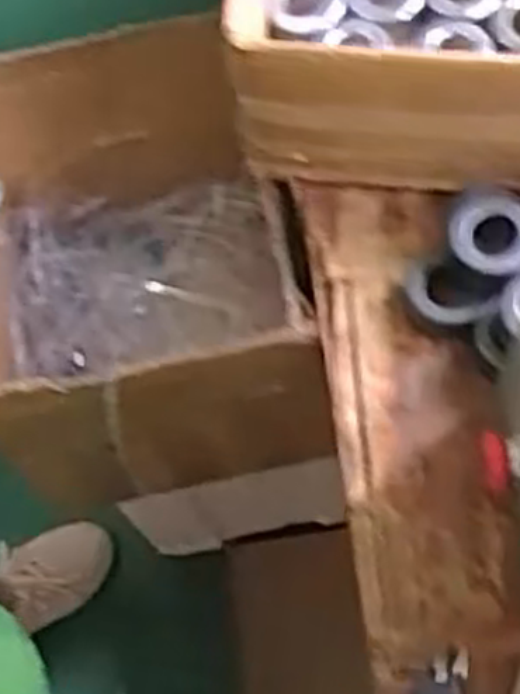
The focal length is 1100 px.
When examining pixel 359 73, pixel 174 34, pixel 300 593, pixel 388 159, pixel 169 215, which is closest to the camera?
pixel 359 73

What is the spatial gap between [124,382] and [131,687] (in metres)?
0.642

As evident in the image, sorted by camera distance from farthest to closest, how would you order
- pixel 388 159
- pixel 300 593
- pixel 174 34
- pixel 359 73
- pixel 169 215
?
pixel 300 593 → pixel 169 215 → pixel 174 34 → pixel 388 159 → pixel 359 73

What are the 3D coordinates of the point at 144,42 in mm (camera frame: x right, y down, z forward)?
(-98, -258, 945)

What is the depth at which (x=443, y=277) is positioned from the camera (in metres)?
0.784

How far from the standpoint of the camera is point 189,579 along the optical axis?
138.0 centimetres

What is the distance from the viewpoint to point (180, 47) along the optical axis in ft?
3.097

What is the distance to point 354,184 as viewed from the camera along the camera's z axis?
0.868 m

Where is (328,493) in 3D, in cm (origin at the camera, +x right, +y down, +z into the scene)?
(8.3, 17.7, 131.4)

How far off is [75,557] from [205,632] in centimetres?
18.9

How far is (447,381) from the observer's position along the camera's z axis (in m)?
0.799

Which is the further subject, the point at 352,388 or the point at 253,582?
the point at 253,582

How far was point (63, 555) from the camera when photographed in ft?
4.471

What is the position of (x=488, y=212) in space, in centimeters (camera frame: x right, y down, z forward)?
(16.3, -9.6, 77.7)

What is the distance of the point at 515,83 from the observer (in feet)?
2.327

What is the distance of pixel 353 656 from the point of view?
131.4 cm

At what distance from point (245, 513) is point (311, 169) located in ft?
1.972

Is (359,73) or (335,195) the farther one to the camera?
(335,195)

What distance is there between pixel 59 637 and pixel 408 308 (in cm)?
73.3

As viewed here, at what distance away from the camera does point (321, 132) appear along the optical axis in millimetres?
784

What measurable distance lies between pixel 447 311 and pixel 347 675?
2.196 feet

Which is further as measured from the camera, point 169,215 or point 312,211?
point 169,215

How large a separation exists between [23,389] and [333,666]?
0.655m
